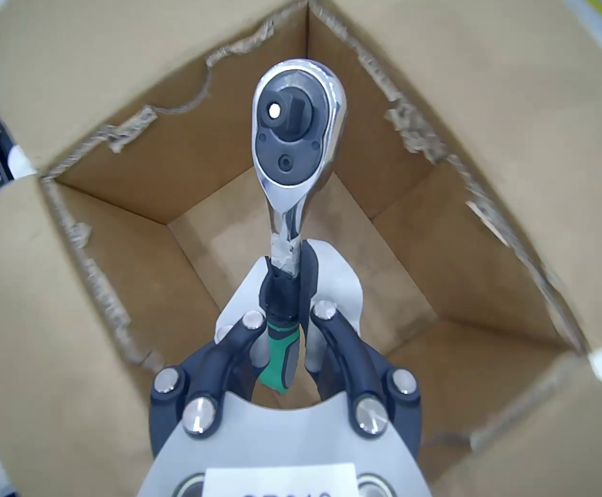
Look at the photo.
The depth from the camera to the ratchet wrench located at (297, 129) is 8.1 cm.
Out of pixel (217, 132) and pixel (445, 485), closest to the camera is pixel (445, 485).
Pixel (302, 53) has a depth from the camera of 19.8 cm.
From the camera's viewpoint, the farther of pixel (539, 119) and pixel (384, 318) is pixel (384, 318).
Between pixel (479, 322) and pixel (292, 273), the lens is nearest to pixel (292, 273).
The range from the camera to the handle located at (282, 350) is 13.1 cm.
